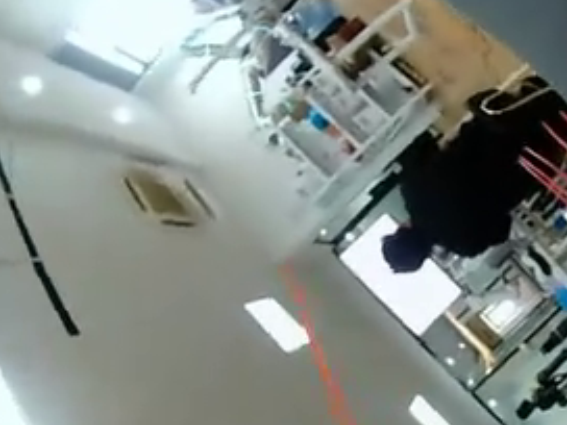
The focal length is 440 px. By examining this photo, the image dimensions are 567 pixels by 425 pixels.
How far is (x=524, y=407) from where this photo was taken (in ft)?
11.354

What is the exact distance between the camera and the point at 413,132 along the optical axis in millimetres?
5029

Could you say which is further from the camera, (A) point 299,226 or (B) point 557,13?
(A) point 299,226

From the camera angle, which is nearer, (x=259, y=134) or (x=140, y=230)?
(x=140, y=230)

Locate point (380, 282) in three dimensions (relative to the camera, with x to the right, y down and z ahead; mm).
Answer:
(512, 369, 2259)

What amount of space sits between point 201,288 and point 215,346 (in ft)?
2.164

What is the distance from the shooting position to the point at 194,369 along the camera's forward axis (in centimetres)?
270.6

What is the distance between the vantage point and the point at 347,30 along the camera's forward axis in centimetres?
462.3

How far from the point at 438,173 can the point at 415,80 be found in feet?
10.691

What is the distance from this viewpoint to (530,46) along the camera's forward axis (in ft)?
1.344

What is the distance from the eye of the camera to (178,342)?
2.821m

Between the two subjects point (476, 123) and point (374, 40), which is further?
point (374, 40)

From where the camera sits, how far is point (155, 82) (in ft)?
20.492

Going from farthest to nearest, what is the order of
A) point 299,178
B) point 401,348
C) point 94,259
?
1. point 401,348
2. point 299,178
3. point 94,259

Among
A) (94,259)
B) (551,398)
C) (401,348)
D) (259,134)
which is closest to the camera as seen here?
(94,259)

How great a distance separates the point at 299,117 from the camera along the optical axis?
5.106 meters

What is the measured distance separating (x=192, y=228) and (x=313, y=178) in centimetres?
142.4

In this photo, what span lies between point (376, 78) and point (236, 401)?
3586 mm

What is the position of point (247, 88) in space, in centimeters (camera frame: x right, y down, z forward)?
(-27.3, -78.1, 273.3)

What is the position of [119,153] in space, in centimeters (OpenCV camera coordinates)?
(-181.3, -70.8, 454.8)

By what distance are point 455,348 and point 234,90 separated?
4.744m

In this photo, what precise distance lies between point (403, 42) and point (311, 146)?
1.971 metres

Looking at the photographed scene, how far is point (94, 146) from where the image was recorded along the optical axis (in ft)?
13.872
